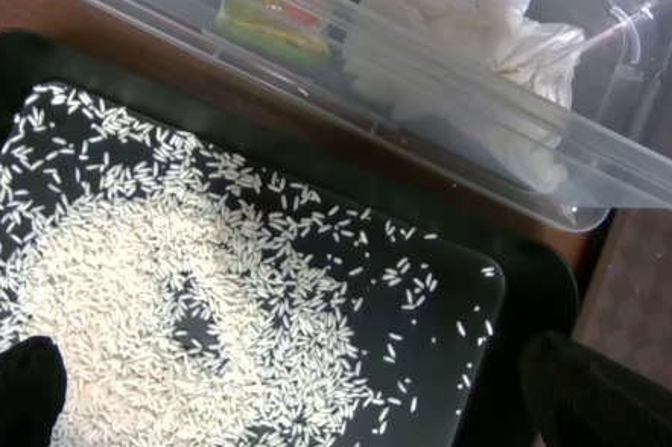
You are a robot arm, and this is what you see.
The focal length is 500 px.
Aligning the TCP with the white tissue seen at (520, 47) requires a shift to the right.
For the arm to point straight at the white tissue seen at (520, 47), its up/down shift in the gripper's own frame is 32 millimeters up.
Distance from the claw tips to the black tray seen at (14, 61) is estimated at 185 millimeters.
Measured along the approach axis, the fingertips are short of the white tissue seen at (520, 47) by 151 millimeters.
